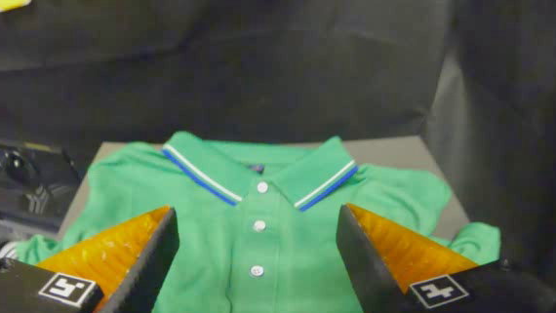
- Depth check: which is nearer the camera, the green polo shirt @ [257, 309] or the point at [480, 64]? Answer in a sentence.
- Of the green polo shirt @ [257, 309] and the point at [480, 64], nearest the camera position is the green polo shirt @ [257, 309].
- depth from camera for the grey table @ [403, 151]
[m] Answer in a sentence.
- The grey table @ [403, 151] sits 0.300 metres from the camera.
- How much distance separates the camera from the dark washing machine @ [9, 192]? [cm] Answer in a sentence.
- Measured from the camera, the dark washing machine @ [9, 192] is 37.7 centimetres away.
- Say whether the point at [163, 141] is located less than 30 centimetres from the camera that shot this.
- no
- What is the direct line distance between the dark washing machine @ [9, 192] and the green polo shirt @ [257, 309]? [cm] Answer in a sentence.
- The distance separating the dark washing machine @ [9, 192] and the green polo shirt @ [257, 309] is roughly 46.8 centimetres.
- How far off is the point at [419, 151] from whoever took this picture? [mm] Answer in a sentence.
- The camera is separated from the point at [419, 151] by 299 millimetres.
